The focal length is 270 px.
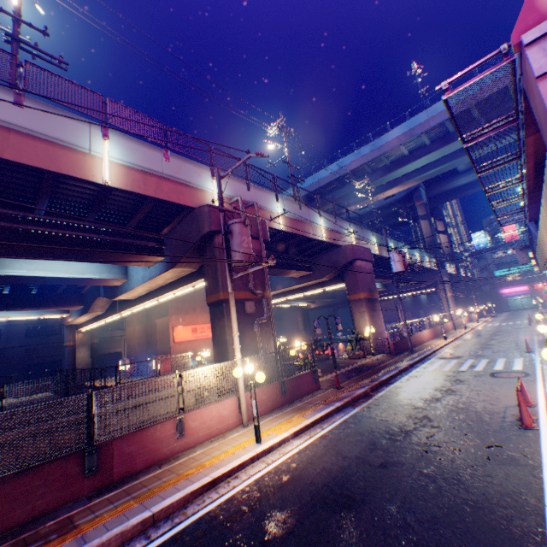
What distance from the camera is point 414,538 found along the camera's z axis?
4090 mm

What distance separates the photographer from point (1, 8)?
965 centimetres

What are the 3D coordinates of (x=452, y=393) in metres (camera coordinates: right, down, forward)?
(6.90, 4.63, 10.54)

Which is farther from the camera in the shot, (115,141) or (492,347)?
(492,347)

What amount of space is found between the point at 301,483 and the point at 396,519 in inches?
81.8

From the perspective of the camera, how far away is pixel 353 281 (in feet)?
75.6

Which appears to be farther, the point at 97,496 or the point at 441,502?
the point at 97,496

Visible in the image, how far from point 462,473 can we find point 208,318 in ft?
92.6

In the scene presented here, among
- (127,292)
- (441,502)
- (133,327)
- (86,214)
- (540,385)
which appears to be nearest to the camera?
(441,502)

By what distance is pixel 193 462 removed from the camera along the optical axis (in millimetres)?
7223

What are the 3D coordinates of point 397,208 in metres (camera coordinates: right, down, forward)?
(24.47, -12.95, 54.19)

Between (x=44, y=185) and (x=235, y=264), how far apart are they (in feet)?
24.3

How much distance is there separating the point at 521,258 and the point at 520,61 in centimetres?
2386

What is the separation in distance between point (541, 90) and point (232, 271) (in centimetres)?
887

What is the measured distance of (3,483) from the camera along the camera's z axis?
17.7 feet

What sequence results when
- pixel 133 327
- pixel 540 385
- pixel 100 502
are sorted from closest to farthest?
1. pixel 100 502
2. pixel 540 385
3. pixel 133 327

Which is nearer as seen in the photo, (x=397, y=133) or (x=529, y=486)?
(x=529, y=486)

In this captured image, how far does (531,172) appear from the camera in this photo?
971 cm

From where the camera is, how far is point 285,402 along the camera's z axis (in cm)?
1137

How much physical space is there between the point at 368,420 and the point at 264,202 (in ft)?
41.9

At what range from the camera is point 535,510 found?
430 cm

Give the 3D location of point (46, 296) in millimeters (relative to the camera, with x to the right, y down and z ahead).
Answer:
(-19990, 1995, 24094)

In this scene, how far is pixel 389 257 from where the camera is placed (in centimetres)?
2106
